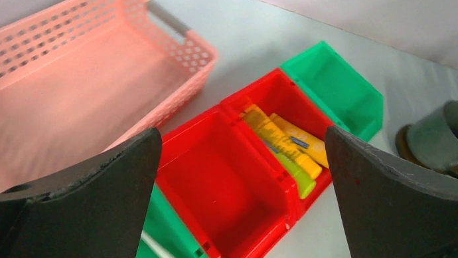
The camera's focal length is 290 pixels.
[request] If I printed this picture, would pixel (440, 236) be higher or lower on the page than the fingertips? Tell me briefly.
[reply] Pixel (440, 236) is lower in the picture.
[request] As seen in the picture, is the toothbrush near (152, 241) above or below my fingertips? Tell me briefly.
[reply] In the picture, the toothbrush near (152, 241) is below the fingertips.
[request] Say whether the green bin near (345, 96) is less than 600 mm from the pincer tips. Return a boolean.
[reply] true
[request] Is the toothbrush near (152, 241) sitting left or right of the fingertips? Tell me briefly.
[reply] To grasp the toothbrush near (152, 241), the jaws have to slide left.
